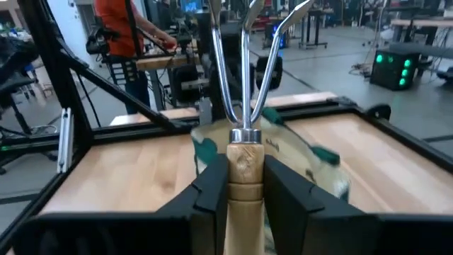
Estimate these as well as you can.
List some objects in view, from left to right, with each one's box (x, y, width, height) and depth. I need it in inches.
- wooden workbench: [42, 93, 411, 120], 15.8 in
- wooden workbench: [136, 40, 64, 31], 65.8 in
- camouflage fabric hat: [191, 108, 159, 146], 8.6 in
- black computer tower: [369, 49, 51, 42], 119.1 in
- wooden workbench: [391, 19, 62, 9], 106.8 in

